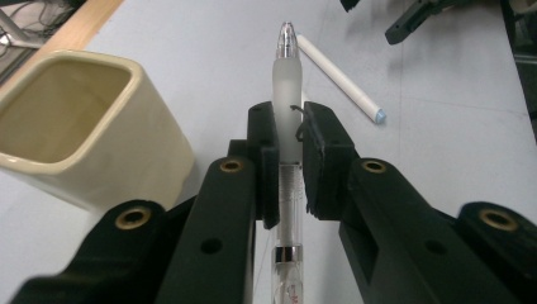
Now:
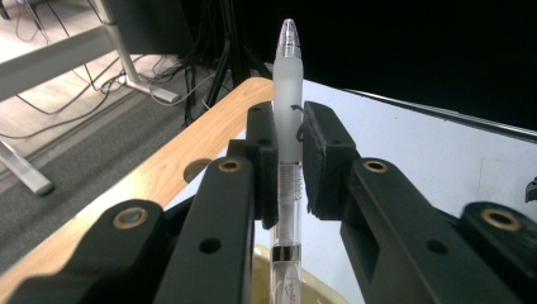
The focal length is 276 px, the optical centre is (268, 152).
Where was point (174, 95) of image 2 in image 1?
hidden
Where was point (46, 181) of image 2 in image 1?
out of view
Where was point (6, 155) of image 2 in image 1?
out of view
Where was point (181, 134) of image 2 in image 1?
[47, 44]
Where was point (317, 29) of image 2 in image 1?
out of view
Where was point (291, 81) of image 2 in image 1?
moved
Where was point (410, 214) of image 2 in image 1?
on the gripper
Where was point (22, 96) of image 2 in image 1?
out of view
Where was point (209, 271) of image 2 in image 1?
on the gripper
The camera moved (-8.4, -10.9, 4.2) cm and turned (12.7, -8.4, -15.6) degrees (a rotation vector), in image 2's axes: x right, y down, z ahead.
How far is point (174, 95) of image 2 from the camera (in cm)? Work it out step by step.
Same point in image 1: hidden, so can't triangulate
Depth by eye: about 159.8 cm
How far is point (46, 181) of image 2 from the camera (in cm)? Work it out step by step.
Same point in image 1: out of view, so can't triangulate
Depth by eye: about 115.3 cm
